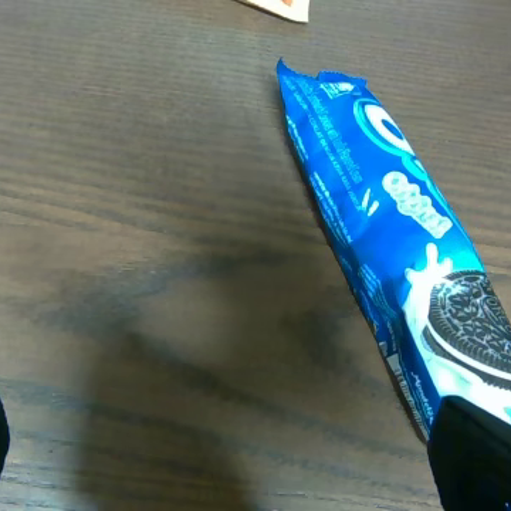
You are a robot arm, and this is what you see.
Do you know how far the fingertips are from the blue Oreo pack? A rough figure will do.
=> 0.11 m.
